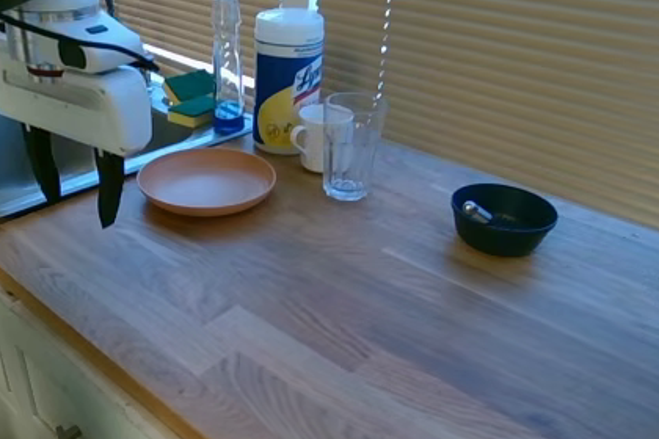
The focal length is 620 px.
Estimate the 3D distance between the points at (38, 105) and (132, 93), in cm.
12.1
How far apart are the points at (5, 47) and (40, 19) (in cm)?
9.8
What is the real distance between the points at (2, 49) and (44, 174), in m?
0.135
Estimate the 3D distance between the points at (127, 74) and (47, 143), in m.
0.159
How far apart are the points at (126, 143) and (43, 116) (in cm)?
11.4
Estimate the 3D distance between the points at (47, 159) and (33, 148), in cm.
1.8
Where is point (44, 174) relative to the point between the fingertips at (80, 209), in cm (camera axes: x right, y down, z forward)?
-3.8, -3.7, -0.6
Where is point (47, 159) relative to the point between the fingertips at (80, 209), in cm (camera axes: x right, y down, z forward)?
-3.3, -5.4, -0.9
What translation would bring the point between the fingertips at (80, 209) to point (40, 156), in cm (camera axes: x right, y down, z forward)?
-3.9, -5.6, -1.7
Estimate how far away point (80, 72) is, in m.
0.545
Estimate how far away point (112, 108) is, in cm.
54.6
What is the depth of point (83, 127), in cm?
58.7
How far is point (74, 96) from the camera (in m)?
0.580
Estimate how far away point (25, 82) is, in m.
0.615
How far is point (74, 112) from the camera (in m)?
0.586
